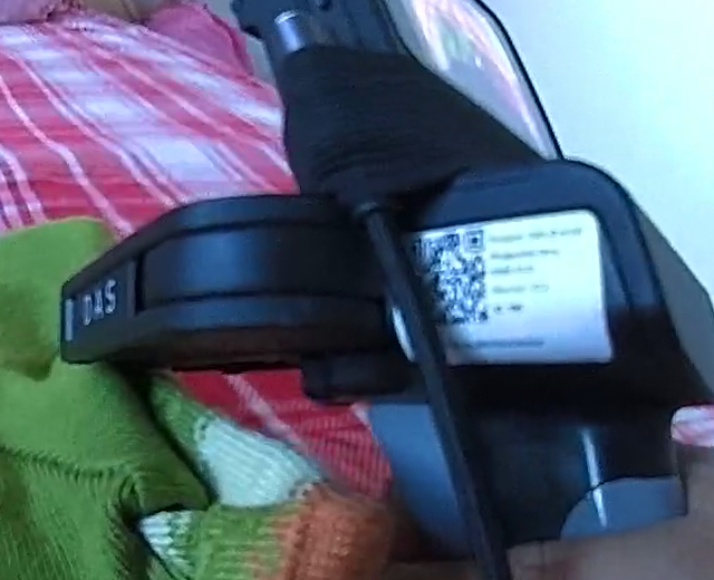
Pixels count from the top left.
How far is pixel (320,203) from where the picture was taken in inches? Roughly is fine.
4 inches.
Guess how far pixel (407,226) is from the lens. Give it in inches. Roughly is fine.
4 inches.
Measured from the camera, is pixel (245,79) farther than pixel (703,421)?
Yes.
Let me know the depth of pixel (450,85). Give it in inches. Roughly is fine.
5 inches.
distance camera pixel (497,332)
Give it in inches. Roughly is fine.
4 inches.
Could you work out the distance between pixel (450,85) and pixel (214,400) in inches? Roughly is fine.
7 inches.
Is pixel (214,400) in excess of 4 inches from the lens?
Yes.
